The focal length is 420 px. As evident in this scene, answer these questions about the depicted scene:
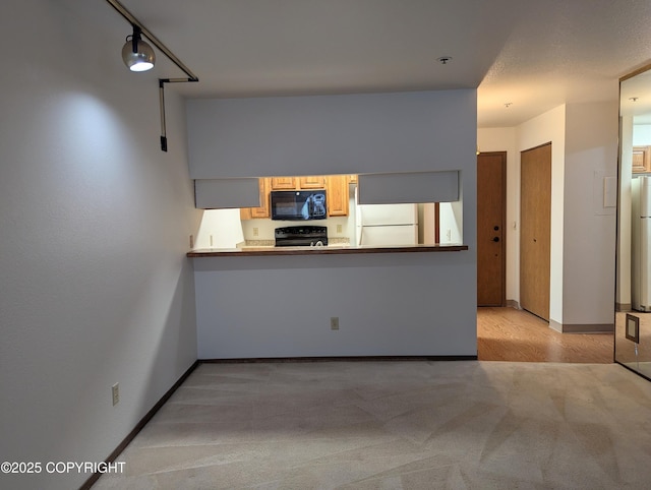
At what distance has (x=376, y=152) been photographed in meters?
3.75

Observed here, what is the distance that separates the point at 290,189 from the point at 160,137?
2.56m

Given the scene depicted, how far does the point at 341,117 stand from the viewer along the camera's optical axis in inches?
147

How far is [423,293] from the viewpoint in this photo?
382 cm

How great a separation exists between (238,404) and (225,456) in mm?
674

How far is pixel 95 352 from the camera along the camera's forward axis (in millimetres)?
2199

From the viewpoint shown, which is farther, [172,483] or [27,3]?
[172,483]

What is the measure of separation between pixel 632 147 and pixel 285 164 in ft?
9.38

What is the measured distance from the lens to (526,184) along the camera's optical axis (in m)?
5.46

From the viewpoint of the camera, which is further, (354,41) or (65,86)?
(354,41)

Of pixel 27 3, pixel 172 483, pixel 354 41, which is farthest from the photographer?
pixel 354 41

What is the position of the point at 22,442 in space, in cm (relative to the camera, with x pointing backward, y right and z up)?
(-167, -120, -79)

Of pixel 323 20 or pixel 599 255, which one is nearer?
pixel 323 20

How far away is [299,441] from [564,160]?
390 cm

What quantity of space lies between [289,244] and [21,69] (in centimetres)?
424

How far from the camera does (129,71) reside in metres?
2.66

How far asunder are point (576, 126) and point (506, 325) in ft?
7.56

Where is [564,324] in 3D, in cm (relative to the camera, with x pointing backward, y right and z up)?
(-454, 257, -86)

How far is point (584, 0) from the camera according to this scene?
6.94ft

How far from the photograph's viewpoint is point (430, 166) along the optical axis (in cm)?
374

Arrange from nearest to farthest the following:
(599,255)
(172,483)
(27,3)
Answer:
(27,3), (172,483), (599,255)

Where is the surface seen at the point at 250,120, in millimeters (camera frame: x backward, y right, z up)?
(-3754, -667, 1112)

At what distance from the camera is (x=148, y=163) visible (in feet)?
9.55
